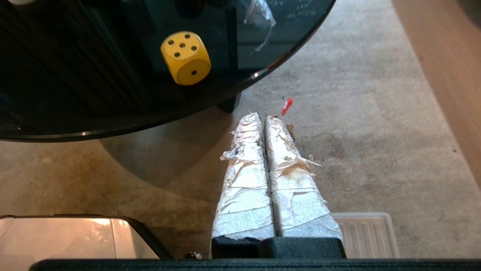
Operator: Quick check: width of the yellow die? [centimeters] A rough figure will do.
Robot: 5
Operator: camera to the yellow die distance pls
[centimeters] A rough figure will do.
Robot: 29
